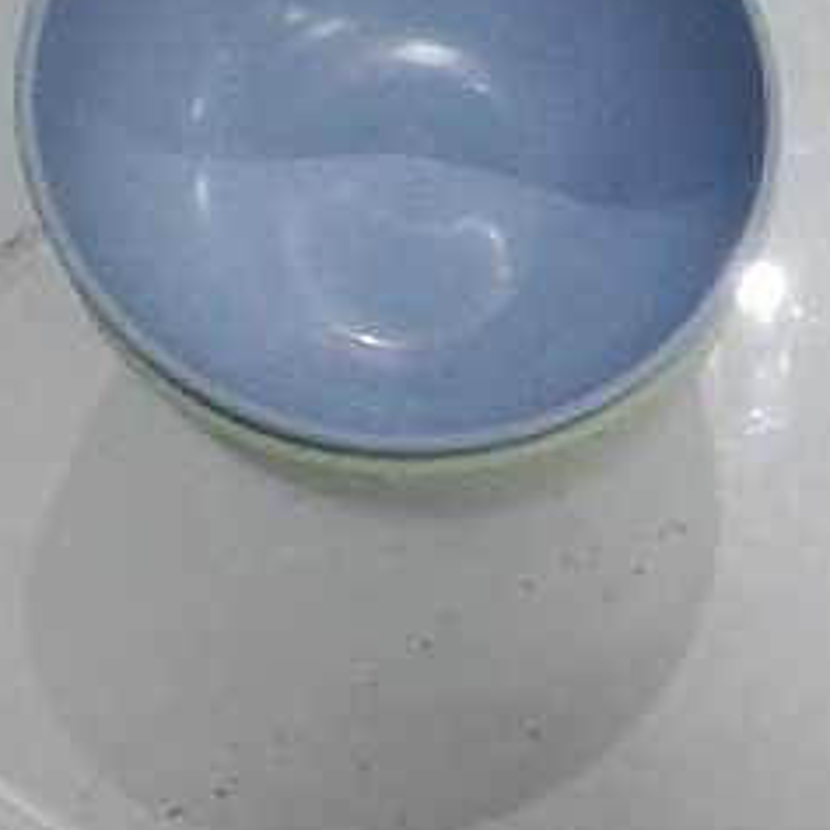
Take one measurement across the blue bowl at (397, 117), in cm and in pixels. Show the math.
Physical span ≈ 13.4 cm
Edges: (22, 117), (768, 117)
Span in pixels = 768 - 22 = 746 px
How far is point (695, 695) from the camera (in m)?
0.344
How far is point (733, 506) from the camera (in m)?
0.361
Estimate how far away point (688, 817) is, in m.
0.334
